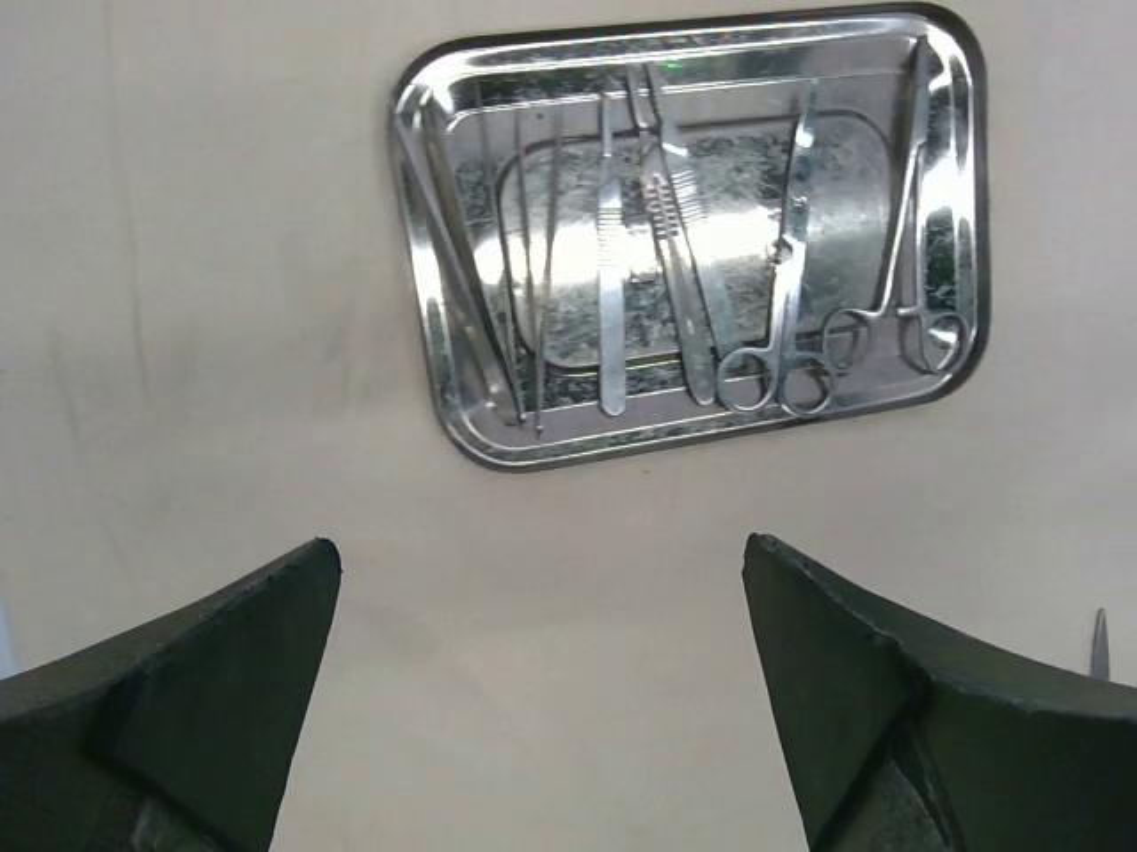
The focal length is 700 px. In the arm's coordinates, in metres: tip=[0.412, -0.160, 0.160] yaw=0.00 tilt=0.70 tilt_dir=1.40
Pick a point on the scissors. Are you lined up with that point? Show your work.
Scissors: pixel (779, 359)
Spot straight below the gripper: (505, 440)
Offset right in the image ~ 0.118 m
Offset up in the image ~ 0.033 m
Image right, in the arm's axes = (cos(yaw), sin(yaw)) = (cos(0.00), sin(0.00)) = (1.000, 0.000)
Image up, in the arm's axes = (-sin(yaw), cos(yaw)) = (0.000, 1.000)
Move = offset right * image right + offset up * image up = 0.118 * (1.000, 0.000) + 0.033 * (0.000, 1.000) = (0.118, 0.033) m
Target = tip + move = (0.412, -0.160) + (0.118, 0.033) = (0.530, -0.127) m
Length of the move = sqrt(0.118**2 + 0.033**2) = 0.123 m
Lined up (within 0.02 m)? 0.123 >= 0.02, so no
